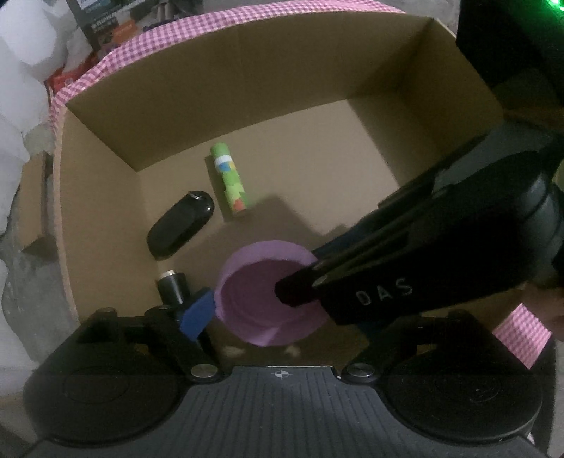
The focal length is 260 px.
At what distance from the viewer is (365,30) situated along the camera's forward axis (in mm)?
164

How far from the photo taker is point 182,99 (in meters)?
0.173

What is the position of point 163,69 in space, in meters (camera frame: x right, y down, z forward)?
(-0.080, -0.109, 0.139)

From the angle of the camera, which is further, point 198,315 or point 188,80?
point 188,80

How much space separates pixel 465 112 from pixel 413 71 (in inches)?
3.00

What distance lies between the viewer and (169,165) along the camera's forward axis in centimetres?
22.7

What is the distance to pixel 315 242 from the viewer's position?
21.5cm

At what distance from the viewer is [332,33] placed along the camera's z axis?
0.161m

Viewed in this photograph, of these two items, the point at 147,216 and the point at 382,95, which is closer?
the point at 147,216

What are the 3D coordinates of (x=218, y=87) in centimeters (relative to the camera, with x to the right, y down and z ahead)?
(-5.1, -11.2, 17.9)

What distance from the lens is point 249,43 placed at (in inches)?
5.86

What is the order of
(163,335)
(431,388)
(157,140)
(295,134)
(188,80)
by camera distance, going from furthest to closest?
1. (295,134)
2. (157,140)
3. (188,80)
4. (163,335)
5. (431,388)

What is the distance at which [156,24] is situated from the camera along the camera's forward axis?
26.24 inches

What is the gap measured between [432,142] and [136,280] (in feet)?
1.007

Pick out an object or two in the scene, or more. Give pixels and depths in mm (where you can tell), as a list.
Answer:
- round pink plastic lid [261, 303]
- black oval case [180, 226]: 200 mm
- green tube [231, 180]: 209 mm
- small black cylinder [172, 291]: 183 mm
- open cardboard box [247, 106]: 213 mm

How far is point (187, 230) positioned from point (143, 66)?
129 millimetres

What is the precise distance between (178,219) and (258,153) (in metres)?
0.093

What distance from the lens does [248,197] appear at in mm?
222
